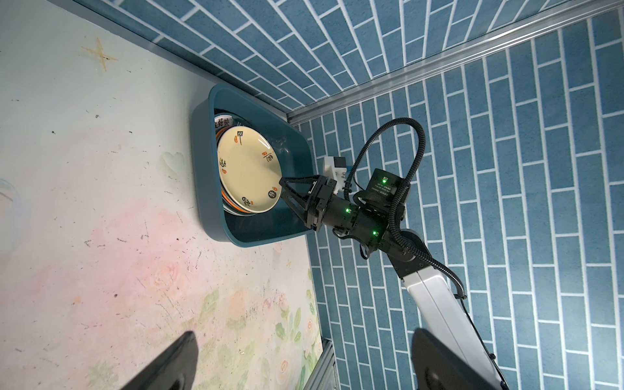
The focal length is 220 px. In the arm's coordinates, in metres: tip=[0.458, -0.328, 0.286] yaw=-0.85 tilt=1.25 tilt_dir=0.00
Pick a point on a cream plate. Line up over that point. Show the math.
Cream plate: at (247, 168)
Spot straight below the gripper: (58, 309)
Error right in the picture ≈ 0.191 m
Error up in the picture ≈ 0.221 m
Picture right, in the arm's axes = (cos(yaw), sin(yaw)) = (cos(-0.85), sin(-0.85)) = (0.660, -0.751)
Picture up, in the arm's axes = (-sin(yaw), cos(yaw)) = (0.751, 0.660)
Move = error right × picture right + error up × picture up = 0.191 × (0.660, -0.751) + 0.221 × (0.751, 0.660) = (0.292, 0.002) m
New position = tip + move = (0.458, -0.328) + (0.292, 0.002) = (0.750, -0.326) m
Distance to move = √(0.292² + 0.002²) = 0.292 m
Lined up to begin with (within 0.02 m)? 0.292 ≥ 0.02, so no
